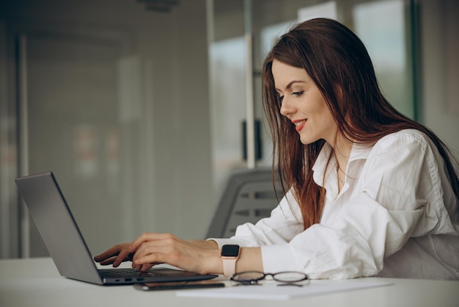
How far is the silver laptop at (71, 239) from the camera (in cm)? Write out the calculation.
Edges: (16, 178), (182, 281)
Real size ≈ 35.7 cm
Apparent size = √((182 - 16)² + (281 - 178)²) = 195 px
Focal length ≈ 650 px
Depth = focal length · real size / apparent size = 650 · 35.7 / 195 = 119.0 cm
